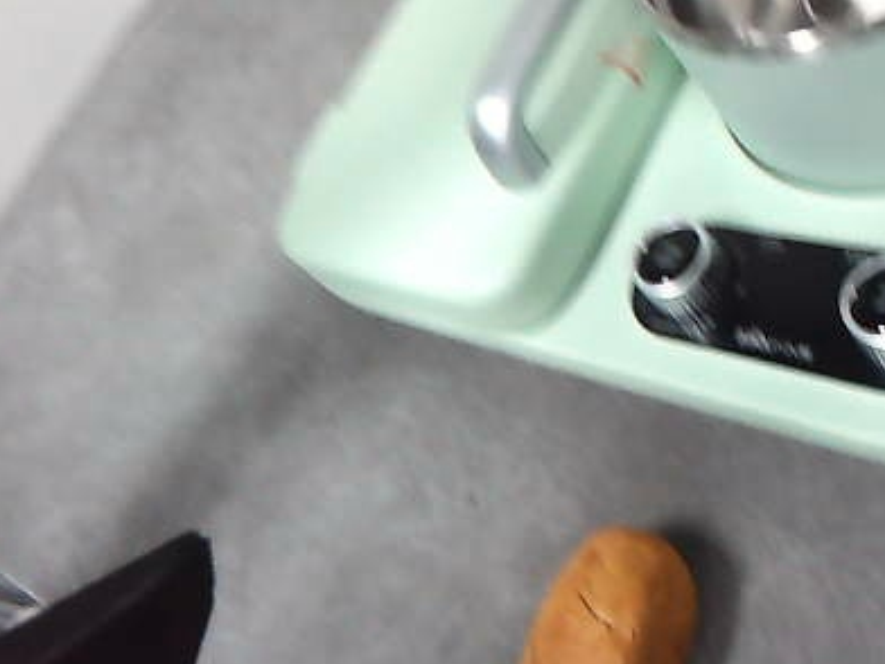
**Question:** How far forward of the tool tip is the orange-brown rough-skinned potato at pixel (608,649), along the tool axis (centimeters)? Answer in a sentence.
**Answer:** Looking down the gripper's axis, the fingertips are behind the orange-brown rough-skinned potato at pixel (608,649) by 17.7 centimeters.

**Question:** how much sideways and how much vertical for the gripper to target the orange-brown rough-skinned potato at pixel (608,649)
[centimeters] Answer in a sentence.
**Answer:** Pointing the fingers straight at the orange-brown rough-skinned potato at pixel (608,649) calls for a shift of 1.0 centimeters to the right and 15.7 centimeters down.

